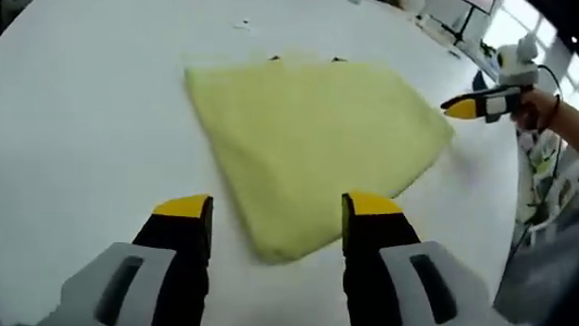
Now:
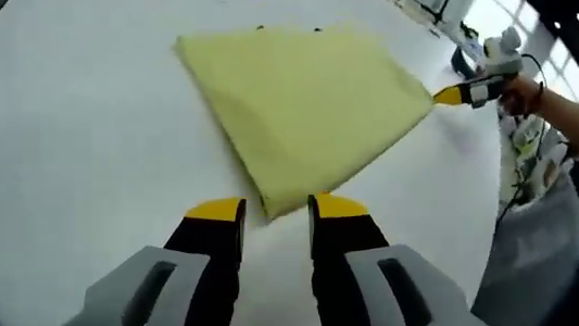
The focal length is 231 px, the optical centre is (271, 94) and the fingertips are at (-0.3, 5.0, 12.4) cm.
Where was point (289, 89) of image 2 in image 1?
[300, 133]
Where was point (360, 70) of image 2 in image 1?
[377, 106]
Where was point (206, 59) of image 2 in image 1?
[214, 96]
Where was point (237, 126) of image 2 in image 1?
[240, 171]
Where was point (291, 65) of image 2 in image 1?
[304, 104]
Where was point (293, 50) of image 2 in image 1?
[308, 86]
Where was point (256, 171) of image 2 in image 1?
[257, 219]
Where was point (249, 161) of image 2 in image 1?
[250, 209]
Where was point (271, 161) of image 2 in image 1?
[273, 208]
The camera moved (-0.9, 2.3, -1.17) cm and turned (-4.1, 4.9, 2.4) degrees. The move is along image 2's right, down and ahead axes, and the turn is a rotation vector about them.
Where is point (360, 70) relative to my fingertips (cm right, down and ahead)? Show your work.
Same point in image 1: (377, 106)
Lens distortion: too large to triangulate
Estimated depth ≈ 32.5 cm
Right of the camera ≈ 13.2 cm
Down from the camera ≈ -3.7 cm
From the fingertips = (right, down, depth) - fingertips = (13.2, -3.7, 32.5) - (-0.3, 5.0, 12.4) = (13.5, -8.7, 20.1) cm
Between the fingers? no
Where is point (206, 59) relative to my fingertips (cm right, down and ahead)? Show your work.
Same point in image 1: (214, 96)
Lens distortion: too large to triangulate
Estimated depth ≈ 23.3 cm
Right of the camera ≈ -6.7 cm
Down from the camera ≈ -3.7 cm
From the fingertips = (right, down, depth) - fingertips = (-6.7, -3.7, 23.3) - (-0.3, 5.0, 12.4) = (-6.4, -8.7, 10.9) cm
Between the fingers? no
